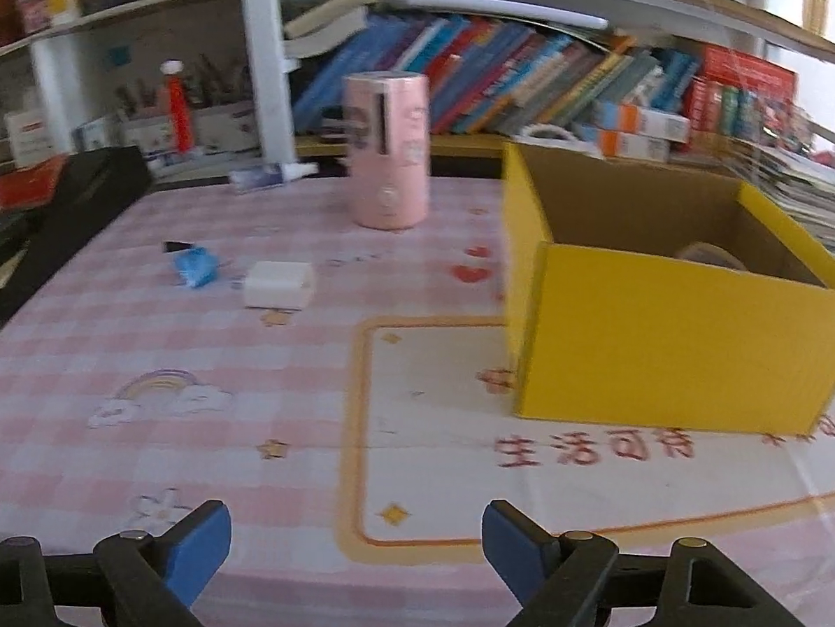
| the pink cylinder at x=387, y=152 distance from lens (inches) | 18.8 |
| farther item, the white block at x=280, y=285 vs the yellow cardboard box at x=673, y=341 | white block |
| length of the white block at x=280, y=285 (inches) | 2.4 |
